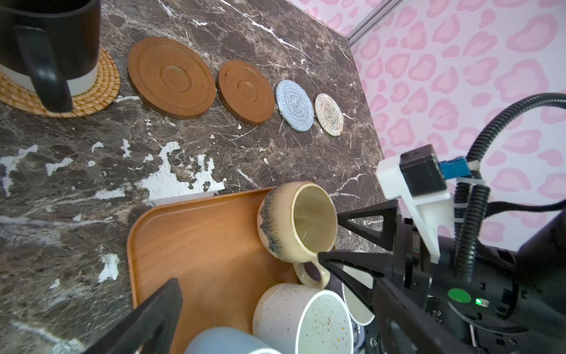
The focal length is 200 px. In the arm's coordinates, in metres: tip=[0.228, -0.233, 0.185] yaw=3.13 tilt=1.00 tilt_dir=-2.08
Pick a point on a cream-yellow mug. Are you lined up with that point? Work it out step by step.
Cream-yellow mug: pixel (313, 225)
Where the gripper would land if lowered vertically: (181, 273)
Gap right in the image ≈ 0.156 m
Gap up in the image ≈ 0.056 m
Image right, in the arm's axes = (cos(yaw), sin(yaw)) = (cos(3.13), sin(3.13)) = (-1.000, 0.012)
Image up, in the arm's axes = (-sin(yaw), cos(yaw)) = (-0.012, -1.000)
Move = gap right × image right + gap up × image up = 0.156 × (-1.000, 0.012) + 0.056 × (-0.012, -1.000) = (-0.157, -0.054) m
New position = tip + move = (0.228, -0.233) + (-0.157, -0.054) = (0.071, -0.287) m
Distance to move = √((-0.157)² + (-0.054)²) = 0.166 m
Lined up (within 0.02 m)? 0.166 ≥ 0.02, so no
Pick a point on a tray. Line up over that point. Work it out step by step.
Tray: pixel (193, 241)
Where the gripper would land if lowered vertically: (181, 273)
Gap right in the image ≈ 0.009 m
Gap up in the image ≈ 0.032 m
Image right, in the arm's axes = (cos(yaw), sin(yaw)) = (cos(3.13), sin(3.13)) = (-1.000, 0.012)
Image up, in the arm's axes = (-sin(yaw), cos(yaw)) = (-0.012, -1.000)
Move = gap right × image right + gap up × image up = 0.009 × (-1.000, 0.012) + 0.032 × (-0.012, -1.000) = (-0.009, -0.032) m
New position = tip + move = (0.228, -0.233) + (-0.009, -0.032) = (0.219, -0.265) m
Distance to move = √((-0.009)² + (-0.032)²) = 0.033 m
Lined up already (within 0.02 m)? 0.033 ≥ 0.02, so no
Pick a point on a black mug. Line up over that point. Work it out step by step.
Black mug: pixel (50, 31)
Where the gripper would land if lowered vertically: (181, 273)
Gap right in the image ≈ -0.128 m
Gap up in the image ≈ 0.147 m
Image right, in the arm's axes = (cos(yaw), sin(yaw)) = (cos(3.13), sin(3.13)) = (-1.000, 0.012)
Image up, in the arm's axes = (-sin(yaw), cos(yaw)) = (-0.012, -1.000)
Move = gap right × image right + gap up × image up = -0.128 × (-1.000, 0.012) + 0.147 × (-0.012, -1.000) = (0.126, -0.149) m
New position = tip + move = (0.228, -0.233) + (0.126, -0.149) = (0.354, -0.382) m
Distance to move = √(0.126² + (-0.149)²) = 0.195 m
Lined up already (within 0.02 m)? 0.195 ≥ 0.02, so no
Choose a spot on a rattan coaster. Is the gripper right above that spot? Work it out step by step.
Rattan coaster: pixel (89, 102)
Where the gripper would land if lowered vertically: (181, 273)
Gap right in the image ≈ -0.118 m
Gap up in the image ≈ 0.160 m
Image right, in the arm's axes = (cos(yaw), sin(yaw)) = (cos(3.13), sin(3.13)) = (-1.000, 0.012)
Image up, in the arm's axes = (-sin(yaw), cos(yaw)) = (-0.012, -1.000)
Move = gap right × image right + gap up × image up = -0.118 × (-1.000, 0.012) + 0.160 × (-0.012, -1.000) = (0.116, -0.161) m
New position = tip + move = (0.228, -0.233) + (0.116, -0.161) = (0.344, -0.394) m
Distance to move = √(0.116² + (-0.161)²) = 0.198 m
Lined up (within 0.02 m)? 0.198 ≥ 0.02, so no
